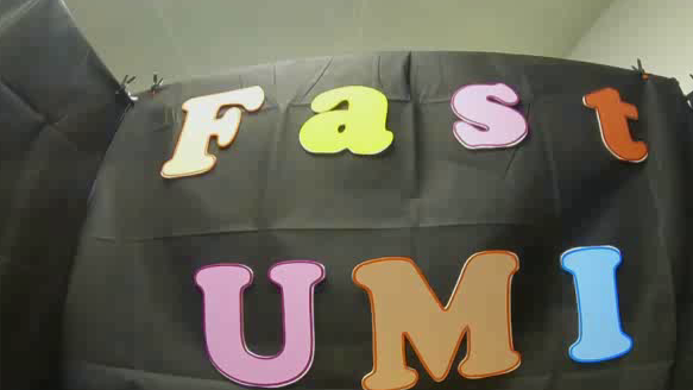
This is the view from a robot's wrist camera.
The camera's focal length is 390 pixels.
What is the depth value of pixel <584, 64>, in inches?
33.3
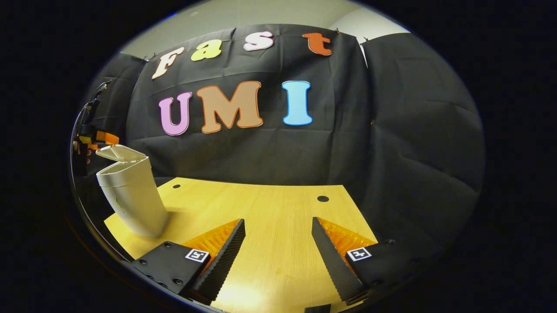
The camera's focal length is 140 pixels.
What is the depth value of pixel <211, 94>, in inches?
26.2
